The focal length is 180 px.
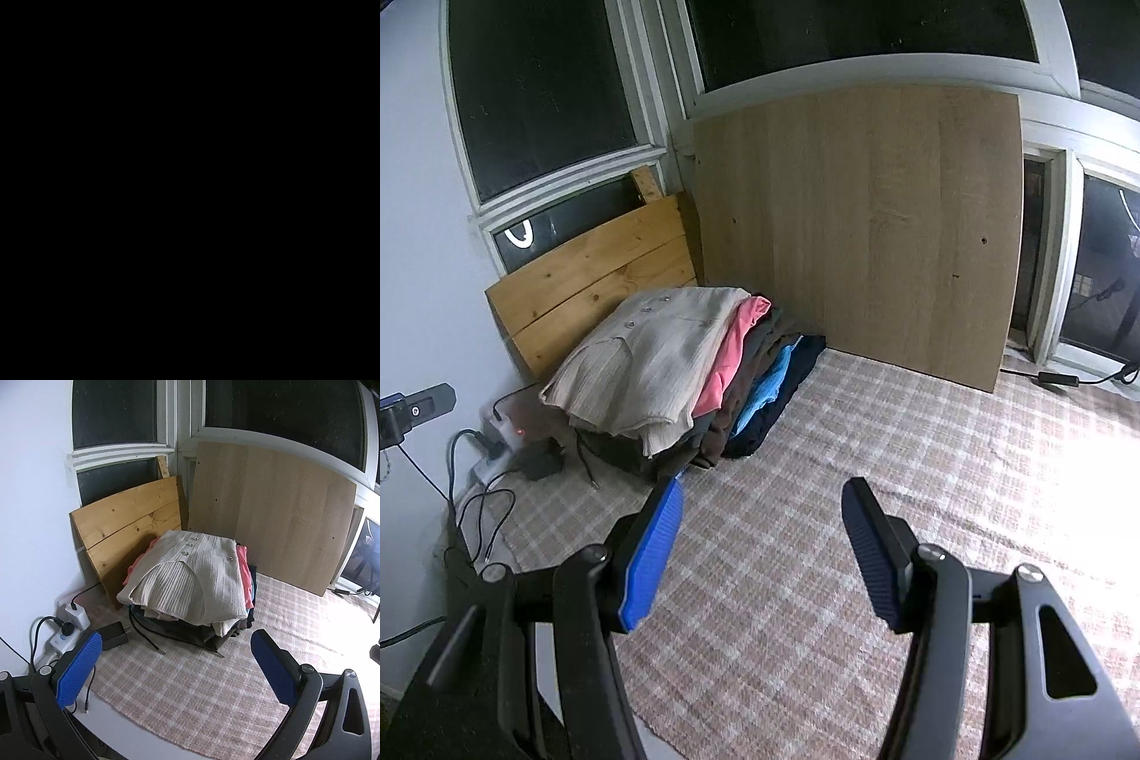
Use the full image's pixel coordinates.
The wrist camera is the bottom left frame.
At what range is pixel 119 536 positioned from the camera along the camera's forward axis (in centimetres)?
44.6

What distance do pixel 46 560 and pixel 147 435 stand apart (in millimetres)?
536

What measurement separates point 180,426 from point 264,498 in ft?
1.391

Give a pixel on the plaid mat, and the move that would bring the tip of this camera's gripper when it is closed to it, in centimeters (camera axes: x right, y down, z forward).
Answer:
[208, 687], offset (4.9, 18.6, 16.5)

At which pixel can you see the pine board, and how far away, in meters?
(126, 526), 0.460 meters

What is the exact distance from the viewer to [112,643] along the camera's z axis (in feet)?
1.156

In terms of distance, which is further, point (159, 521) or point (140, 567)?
point (159, 521)

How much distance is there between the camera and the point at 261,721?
230mm

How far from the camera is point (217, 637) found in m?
0.349

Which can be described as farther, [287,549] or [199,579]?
[287,549]

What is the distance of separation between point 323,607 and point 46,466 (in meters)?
0.850

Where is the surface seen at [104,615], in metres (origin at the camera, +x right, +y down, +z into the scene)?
(-0.230, 0.122, 0.434)

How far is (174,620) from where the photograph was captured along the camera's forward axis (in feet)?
1.155

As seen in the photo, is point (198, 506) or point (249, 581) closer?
point (249, 581)

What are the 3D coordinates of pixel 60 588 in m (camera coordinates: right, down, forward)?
(-0.317, 0.042, 0.357)

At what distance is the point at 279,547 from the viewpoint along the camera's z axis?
0.530m

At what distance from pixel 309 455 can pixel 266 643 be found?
0.614 m

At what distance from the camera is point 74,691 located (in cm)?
5.9

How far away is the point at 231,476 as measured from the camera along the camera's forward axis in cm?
51.8
